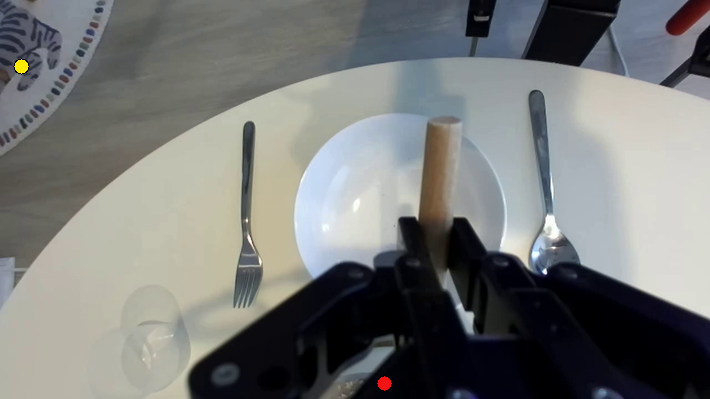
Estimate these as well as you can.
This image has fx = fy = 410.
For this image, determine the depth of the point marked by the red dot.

Approx. 0.083 m

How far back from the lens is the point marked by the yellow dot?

Approx. 1.428 m

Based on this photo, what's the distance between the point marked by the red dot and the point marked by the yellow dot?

Approx. 1.862 m

